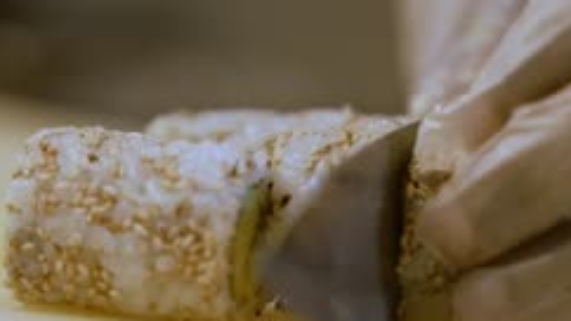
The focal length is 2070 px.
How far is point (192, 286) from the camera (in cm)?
42.5
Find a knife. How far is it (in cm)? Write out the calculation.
Pixel: (345, 241)
Opposite edges: (310, 319), (409, 121)
Apparent span = √((409 - 310)² + (319 - 121)²) = 221 px
True span ≈ 4.3 cm
Distance from the camera = focal length · true span / apparent span = 2070 · 4.3 / 221 = 40.3 cm
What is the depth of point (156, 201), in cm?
42.3
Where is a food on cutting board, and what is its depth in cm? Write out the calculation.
Pixel: (166, 206)
Opposite edges: (5, 258), (402, 121)
Apparent span = √((402 - 5)² + (258 - 121)²) = 420 px
True span ≈ 8.7 cm
Distance from the camera = focal length · true span / apparent span = 2070 · 8.7 / 420 = 42.9 cm
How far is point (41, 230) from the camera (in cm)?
42.7
